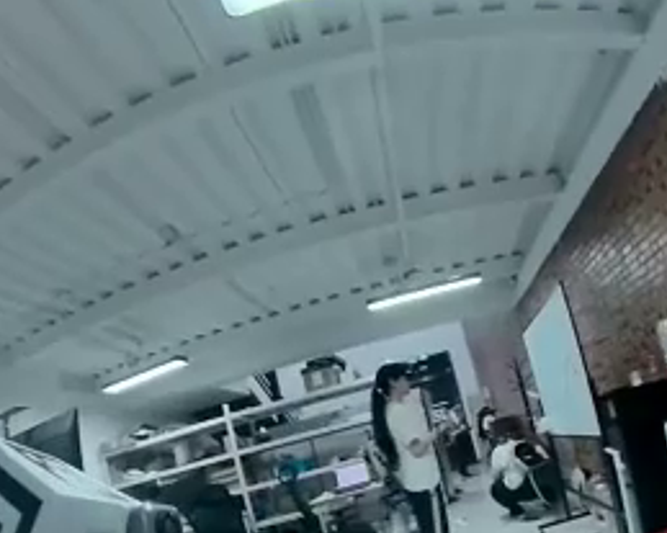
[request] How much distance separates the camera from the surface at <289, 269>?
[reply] Approximately 3.86 m.
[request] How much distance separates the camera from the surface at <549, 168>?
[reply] Approximately 2.93 m.
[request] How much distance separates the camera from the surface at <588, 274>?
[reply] Approximately 2.54 m.
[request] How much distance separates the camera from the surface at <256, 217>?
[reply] Approximately 3.08 m.
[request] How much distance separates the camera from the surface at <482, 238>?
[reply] Approximately 3.92 m.
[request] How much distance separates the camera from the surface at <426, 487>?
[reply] Approximately 1.82 m.
